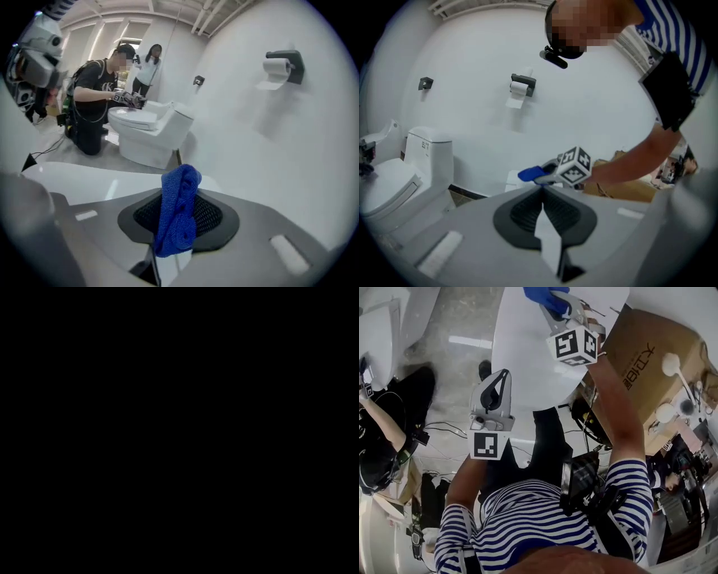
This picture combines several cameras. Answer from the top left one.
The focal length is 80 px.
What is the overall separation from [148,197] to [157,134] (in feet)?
2.019

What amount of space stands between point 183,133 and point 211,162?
311 mm

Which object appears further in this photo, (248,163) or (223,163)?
(223,163)

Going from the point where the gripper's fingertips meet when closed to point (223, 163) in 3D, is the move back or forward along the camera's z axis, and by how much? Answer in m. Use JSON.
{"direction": "forward", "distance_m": 0.344}

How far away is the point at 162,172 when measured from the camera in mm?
884

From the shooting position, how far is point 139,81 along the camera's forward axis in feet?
4.926

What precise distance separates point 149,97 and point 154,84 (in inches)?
16.46

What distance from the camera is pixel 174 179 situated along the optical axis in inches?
3.40

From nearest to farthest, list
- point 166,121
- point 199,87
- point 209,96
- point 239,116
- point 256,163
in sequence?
point 256,163
point 239,116
point 166,121
point 209,96
point 199,87

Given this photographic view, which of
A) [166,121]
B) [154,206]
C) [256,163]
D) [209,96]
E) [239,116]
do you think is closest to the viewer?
[154,206]

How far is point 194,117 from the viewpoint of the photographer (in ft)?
2.079

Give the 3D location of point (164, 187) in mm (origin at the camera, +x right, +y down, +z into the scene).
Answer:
(-17, 45, 84)

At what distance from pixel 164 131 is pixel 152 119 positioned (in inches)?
6.65

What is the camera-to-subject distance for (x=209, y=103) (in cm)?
77.5

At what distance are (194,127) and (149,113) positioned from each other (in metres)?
0.518

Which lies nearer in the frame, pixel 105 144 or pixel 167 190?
pixel 167 190

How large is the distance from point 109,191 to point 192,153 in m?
0.742

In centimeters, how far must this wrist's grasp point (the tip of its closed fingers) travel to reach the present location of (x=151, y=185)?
13.4

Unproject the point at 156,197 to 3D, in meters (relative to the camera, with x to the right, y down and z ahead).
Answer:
(-0.023, 0.054, 0.075)

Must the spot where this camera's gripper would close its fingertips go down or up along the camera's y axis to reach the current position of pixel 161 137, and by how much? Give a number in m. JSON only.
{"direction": "up", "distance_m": 0.112}

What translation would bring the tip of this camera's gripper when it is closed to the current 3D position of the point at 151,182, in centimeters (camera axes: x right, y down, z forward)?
(-7.1, 5.1, 10.7)

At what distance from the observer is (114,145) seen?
893mm

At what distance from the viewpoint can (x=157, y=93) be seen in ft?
6.991

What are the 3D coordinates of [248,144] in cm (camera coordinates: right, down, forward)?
(32.7, -0.3, 33.7)

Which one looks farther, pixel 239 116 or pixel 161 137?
pixel 161 137

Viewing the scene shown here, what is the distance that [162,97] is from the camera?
217.8 centimetres

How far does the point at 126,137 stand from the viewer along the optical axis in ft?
2.287
